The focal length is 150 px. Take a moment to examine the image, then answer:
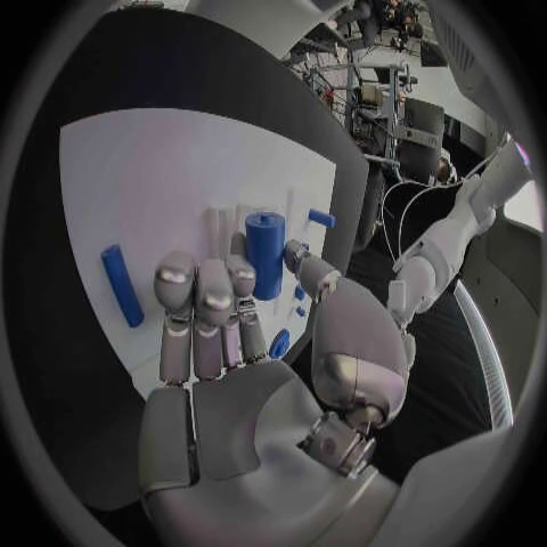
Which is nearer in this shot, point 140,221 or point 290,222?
point 140,221

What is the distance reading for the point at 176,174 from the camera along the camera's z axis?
0.303 ft

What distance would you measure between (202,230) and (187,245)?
1.7cm

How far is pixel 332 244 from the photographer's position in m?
0.391

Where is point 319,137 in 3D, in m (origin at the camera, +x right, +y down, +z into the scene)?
(0.081, -0.175, 0.202)

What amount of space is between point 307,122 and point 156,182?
0.198m

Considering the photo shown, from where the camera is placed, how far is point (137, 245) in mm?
87

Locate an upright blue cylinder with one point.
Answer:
[263, 254]

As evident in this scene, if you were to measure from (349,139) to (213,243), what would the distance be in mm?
374

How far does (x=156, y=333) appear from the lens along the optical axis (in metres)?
0.118

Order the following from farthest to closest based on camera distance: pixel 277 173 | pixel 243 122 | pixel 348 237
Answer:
pixel 348 237 → pixel 277 173 → pixel 243 122

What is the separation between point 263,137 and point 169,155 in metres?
0.094

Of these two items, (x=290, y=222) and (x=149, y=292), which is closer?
(x=149, y=292)

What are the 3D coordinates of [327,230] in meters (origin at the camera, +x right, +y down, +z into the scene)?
(0.136, -0.079, 0.338)

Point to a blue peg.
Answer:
(122, 286)

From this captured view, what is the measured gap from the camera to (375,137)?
1.103 m

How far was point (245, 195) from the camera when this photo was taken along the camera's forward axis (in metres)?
0.144

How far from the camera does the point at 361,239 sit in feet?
4.082

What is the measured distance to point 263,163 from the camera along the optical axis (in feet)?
0.478
